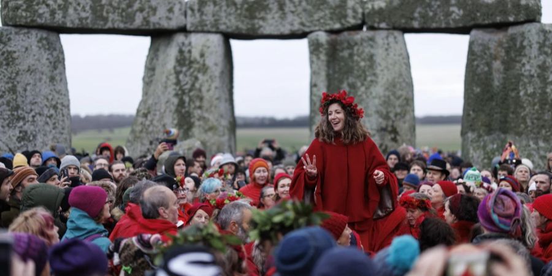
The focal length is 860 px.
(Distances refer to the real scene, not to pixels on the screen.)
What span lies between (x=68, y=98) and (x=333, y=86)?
5013 millimetres

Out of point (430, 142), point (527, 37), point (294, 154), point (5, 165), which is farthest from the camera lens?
point (430, 142)

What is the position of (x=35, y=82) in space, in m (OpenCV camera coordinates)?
(-4.41, -1.02, 15.73)

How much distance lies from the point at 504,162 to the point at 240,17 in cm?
551

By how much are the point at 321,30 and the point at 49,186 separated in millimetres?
9527

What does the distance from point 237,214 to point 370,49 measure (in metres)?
9.65

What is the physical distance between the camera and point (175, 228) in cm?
579

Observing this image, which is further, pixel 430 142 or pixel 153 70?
pixel 430 142

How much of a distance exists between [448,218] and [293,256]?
3086mm

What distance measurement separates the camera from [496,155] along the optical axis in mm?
15453

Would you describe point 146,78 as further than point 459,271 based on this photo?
Yes

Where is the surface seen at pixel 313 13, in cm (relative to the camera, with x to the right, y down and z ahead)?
(69, -229, 1575)

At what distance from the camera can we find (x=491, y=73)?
618 inches

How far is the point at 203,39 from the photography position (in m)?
16.0

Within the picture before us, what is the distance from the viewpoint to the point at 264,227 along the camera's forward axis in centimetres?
457

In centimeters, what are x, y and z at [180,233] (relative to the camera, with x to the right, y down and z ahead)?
(-50, 49, 445)

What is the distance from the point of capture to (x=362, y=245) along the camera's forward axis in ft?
25.0

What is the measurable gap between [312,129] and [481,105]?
124 inches

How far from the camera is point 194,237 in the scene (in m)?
4.48

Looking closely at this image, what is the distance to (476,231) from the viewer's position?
6301mm

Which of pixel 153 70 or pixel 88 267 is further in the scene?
pixel 153 70

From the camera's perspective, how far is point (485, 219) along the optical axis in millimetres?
5691

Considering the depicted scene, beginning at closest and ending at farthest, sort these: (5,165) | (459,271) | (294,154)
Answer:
1. (459,271)
2. (5,165)
3. (294,154)
